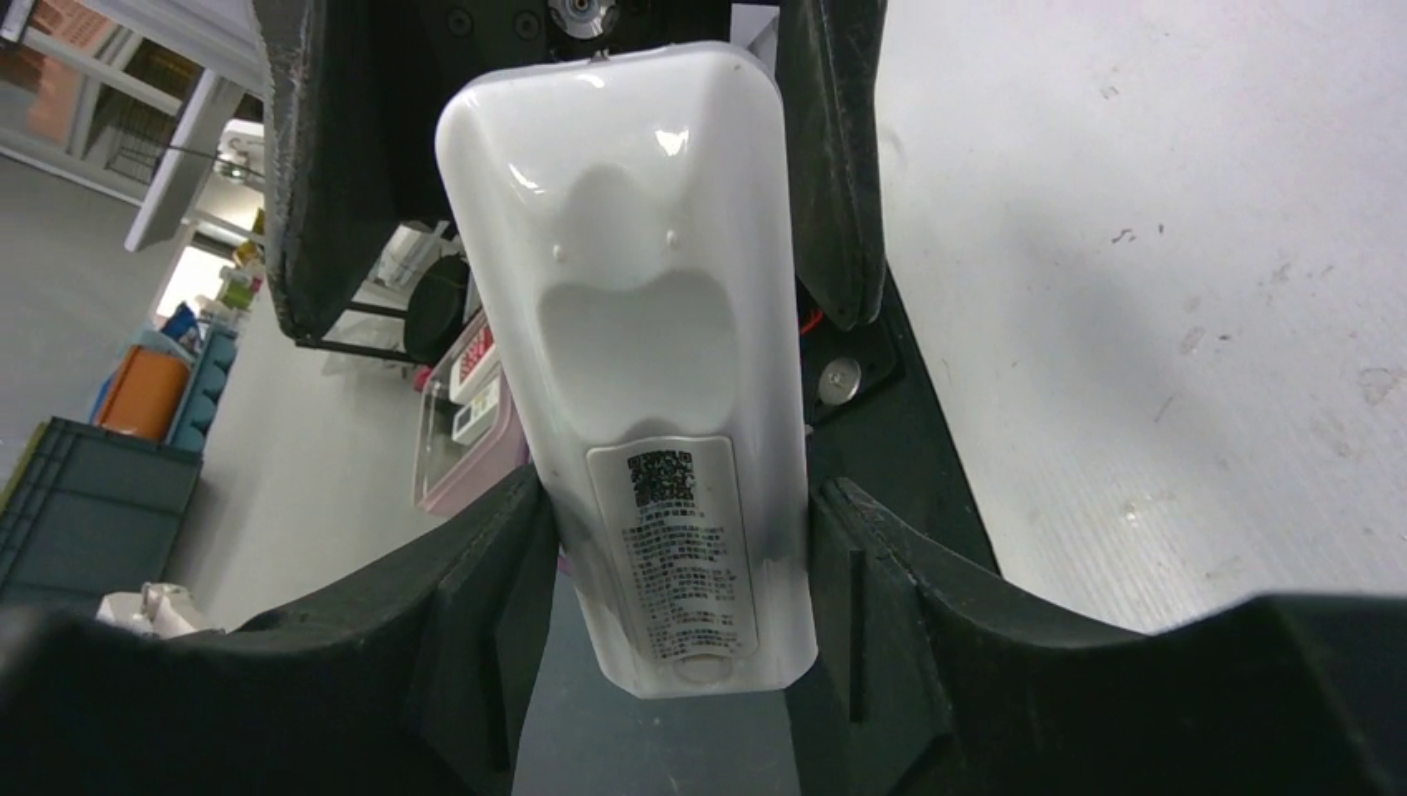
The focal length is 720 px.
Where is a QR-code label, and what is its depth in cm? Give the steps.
Location: (666, 488)
Edges: (616, 559), (743, 541)
Size in the image = √((743 − 616)² + (559 − 541)²) = 128 px
Actual size ≈ 2.3 cm
Distance from the camera = focal length × actual size / size in the image = 720 × 2.3 / 128 = 12.9 cm
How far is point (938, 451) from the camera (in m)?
0.358
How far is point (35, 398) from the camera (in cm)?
262.6
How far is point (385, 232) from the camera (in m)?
0.155
